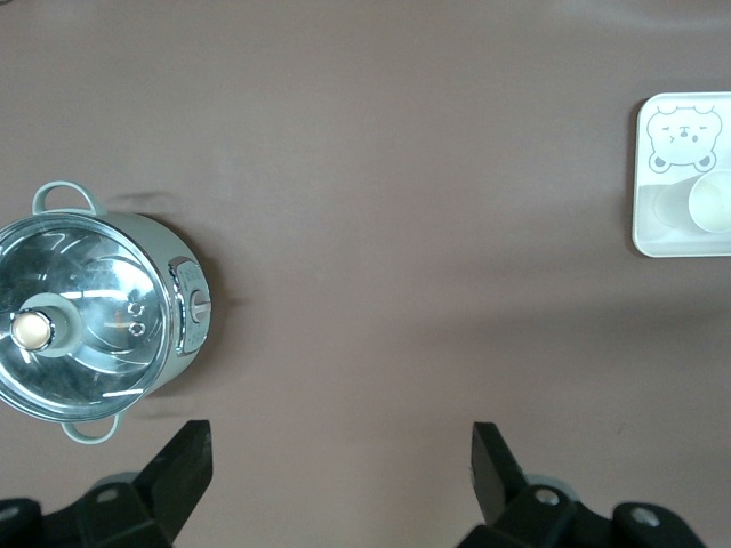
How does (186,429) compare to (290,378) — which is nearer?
(186,429)

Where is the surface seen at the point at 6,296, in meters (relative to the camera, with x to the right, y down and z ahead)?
(-0.428, 0.020, 0.517)

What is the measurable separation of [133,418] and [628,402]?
732 mm

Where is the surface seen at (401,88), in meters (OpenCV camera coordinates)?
(0.044, -0.260, 0.601)

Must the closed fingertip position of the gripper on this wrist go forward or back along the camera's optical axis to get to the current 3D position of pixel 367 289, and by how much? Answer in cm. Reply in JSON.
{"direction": "forward", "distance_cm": 46.5}

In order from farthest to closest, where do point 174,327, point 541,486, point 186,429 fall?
point 174,327, point 186,429, point 541,486

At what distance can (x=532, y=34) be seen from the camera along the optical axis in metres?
0.595

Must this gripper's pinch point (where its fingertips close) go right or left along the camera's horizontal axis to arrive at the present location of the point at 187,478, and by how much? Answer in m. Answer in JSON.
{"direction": "left", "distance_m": 0.045}

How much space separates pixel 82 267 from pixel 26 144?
0.210 m

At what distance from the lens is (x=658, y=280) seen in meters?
0.629

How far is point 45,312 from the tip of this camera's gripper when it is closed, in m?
0.430

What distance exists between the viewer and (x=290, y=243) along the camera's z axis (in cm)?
62.3

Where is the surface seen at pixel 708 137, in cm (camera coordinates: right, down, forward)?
(46.9, -19.5, 60.6)

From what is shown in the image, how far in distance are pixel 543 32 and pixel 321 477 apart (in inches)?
27.74

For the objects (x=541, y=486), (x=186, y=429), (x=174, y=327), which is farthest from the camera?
(x=174, y=327)

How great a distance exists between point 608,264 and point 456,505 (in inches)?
16.52

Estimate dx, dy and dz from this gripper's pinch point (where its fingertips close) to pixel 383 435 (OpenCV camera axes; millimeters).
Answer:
(31, 169, 488)

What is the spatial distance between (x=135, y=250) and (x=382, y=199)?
0.316 m

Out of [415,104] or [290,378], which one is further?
[290,378]

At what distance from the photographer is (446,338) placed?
63.7cm

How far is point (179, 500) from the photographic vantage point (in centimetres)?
12.9

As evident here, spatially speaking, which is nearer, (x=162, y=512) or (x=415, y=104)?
(x=162, y=512)

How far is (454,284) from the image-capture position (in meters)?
0.629

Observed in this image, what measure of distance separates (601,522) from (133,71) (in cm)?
70.9

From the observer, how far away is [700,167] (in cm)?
61.0

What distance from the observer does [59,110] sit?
603mm

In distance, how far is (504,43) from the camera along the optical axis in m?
0.596
